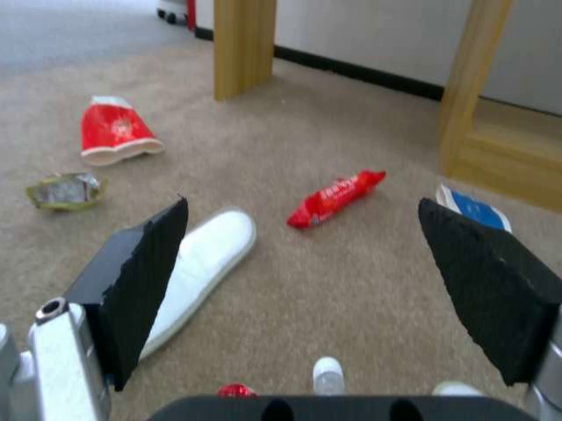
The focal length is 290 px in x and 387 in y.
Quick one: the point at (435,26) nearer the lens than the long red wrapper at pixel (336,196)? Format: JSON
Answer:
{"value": false}
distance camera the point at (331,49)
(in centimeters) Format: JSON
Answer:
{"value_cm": 133.4}
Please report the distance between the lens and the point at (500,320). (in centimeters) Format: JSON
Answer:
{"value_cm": 8.2}
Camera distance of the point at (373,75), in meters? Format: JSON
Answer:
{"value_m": 1.287}
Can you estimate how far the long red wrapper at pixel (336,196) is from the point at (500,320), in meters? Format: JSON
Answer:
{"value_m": 0.448}
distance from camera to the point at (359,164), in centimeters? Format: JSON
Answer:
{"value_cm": 70.6}
